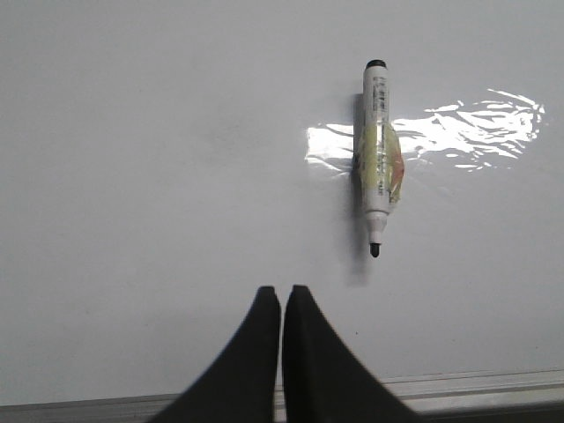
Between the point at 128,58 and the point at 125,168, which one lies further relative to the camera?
the point at 128,58

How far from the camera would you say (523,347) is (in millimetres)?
245

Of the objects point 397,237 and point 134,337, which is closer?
point 134,337

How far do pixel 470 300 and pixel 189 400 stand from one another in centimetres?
22.7

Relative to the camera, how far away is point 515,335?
0.25 metres

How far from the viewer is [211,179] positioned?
0.921 feet

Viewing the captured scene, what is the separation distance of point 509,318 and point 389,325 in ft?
0.23

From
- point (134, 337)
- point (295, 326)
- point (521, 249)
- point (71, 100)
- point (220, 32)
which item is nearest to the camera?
point (295, 326)

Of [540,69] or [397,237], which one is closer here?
[397,237]

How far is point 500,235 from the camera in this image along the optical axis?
268 mm

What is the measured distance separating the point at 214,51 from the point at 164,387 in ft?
0.73

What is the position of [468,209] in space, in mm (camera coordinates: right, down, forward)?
(116, 10, 274)

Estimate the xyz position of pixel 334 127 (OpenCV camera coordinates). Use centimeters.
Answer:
(3.5, -4.5, 29.5)

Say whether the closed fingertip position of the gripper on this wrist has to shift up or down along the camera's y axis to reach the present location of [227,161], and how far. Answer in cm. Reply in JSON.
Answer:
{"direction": "up", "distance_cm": 5.4}

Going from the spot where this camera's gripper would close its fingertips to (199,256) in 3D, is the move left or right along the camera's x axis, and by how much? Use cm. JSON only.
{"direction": "left", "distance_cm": 5.0}

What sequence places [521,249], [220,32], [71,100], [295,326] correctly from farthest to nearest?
[220,32], [71,100], [521,249], [295,326]

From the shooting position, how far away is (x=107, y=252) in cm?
26.2

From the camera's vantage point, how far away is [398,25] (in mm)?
327

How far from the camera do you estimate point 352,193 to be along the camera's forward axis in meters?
0.28

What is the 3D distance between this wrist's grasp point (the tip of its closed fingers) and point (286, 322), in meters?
0.02

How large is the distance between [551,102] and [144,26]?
0.29m

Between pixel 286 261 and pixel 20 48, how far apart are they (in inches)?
9.70

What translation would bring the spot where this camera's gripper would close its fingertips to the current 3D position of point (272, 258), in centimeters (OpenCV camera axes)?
(-0.6, 0.6, 14.6)

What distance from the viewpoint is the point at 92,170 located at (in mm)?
282

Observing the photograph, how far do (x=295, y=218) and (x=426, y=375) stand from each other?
0.375 feet

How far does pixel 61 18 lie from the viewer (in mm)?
326

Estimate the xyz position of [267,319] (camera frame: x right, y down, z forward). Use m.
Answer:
(-0.003, 0.027, 0.093)
